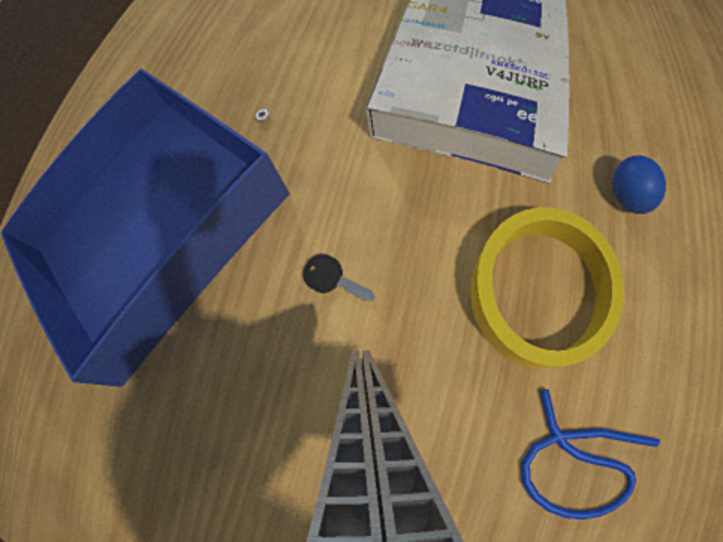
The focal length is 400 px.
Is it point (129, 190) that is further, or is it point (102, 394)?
point (129, 190)

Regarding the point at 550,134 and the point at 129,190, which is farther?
the point at 129,190

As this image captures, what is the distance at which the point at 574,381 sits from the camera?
21.3 centimetres

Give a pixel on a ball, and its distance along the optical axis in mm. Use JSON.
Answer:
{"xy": [639, 184], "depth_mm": 207}

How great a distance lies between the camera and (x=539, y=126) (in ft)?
0.739

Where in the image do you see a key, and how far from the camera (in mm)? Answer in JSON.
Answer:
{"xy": [331, 277], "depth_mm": 244}

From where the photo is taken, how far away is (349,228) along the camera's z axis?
256mm

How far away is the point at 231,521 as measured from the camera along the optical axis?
0.681ft

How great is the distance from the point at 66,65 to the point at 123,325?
217.0cm

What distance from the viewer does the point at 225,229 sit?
23.3 centimetres

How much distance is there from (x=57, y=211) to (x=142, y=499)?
0.808 ft

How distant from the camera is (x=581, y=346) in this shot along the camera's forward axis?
0.644ft

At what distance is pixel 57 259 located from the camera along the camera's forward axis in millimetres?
273

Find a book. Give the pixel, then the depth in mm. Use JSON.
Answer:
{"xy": [478, 72], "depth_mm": 242}

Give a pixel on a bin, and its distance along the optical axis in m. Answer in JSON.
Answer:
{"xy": [133, 225], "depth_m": 0.273}

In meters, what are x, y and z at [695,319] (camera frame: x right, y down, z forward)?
(0.234, 0.037, 0.211)

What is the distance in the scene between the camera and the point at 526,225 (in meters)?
0.221

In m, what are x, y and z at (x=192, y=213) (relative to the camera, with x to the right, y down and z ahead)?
(-0.122, -0.041, 0.269)

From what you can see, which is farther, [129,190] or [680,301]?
[129,190]

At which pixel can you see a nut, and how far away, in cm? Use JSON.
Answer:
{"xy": [264, 119], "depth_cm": 28.4}

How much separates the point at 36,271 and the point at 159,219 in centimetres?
11.8

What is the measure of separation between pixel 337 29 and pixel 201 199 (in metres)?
0.197
